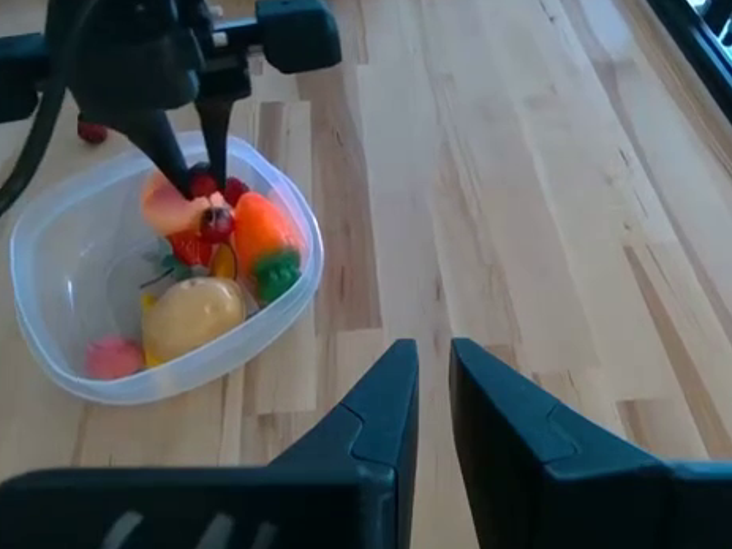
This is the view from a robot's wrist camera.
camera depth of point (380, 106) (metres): 0.454
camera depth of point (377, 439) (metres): 0.064
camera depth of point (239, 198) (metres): 0.353
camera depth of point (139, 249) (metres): 0.364
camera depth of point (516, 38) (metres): 0.509
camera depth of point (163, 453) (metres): 0.291
